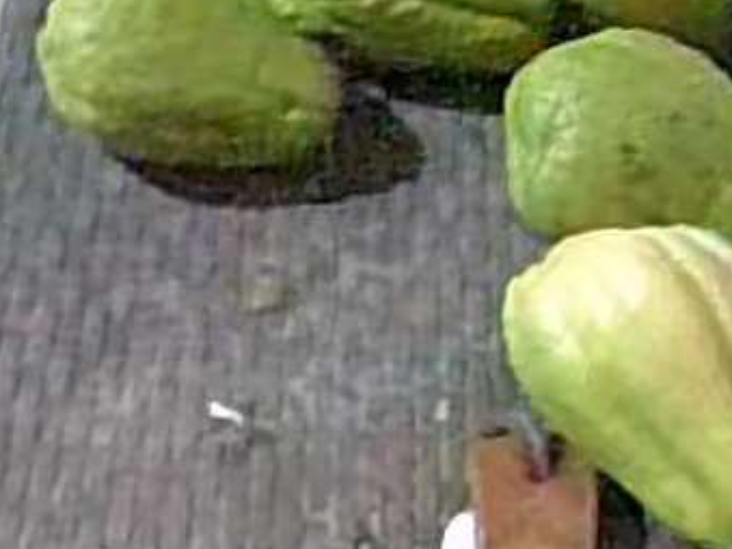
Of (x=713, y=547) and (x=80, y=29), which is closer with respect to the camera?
(x=713, y=547)

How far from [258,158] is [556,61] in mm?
125

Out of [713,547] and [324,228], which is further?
[324,228]

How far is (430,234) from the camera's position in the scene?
27.20 inches

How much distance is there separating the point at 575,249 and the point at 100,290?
0.186m

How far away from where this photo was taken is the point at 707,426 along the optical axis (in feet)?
1.856

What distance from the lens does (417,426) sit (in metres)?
0.632

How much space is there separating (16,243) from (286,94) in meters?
0.123

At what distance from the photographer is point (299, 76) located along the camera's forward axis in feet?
2.231

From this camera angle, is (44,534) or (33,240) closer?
(44,534)

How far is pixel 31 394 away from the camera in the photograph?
62.8 cm

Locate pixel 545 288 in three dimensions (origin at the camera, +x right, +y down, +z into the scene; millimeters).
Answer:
(62, 5, 596)

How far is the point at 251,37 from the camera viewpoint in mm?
668

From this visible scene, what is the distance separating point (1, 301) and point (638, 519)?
254mm

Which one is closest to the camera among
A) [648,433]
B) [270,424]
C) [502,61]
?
[648,433]

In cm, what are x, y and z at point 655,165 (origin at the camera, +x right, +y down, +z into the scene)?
(10.5, -4.0, 62.8)

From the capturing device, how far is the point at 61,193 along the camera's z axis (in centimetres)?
68.4

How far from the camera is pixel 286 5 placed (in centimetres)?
70.1

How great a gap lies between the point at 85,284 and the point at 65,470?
0.084m

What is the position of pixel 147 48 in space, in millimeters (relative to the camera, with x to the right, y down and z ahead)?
(-84, -87, 649)

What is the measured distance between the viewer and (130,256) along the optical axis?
0.667 meters

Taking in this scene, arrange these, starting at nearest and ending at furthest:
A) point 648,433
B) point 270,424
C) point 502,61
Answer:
point 648,433 < point 270,424 < point 502,61

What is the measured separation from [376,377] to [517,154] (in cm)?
10.0
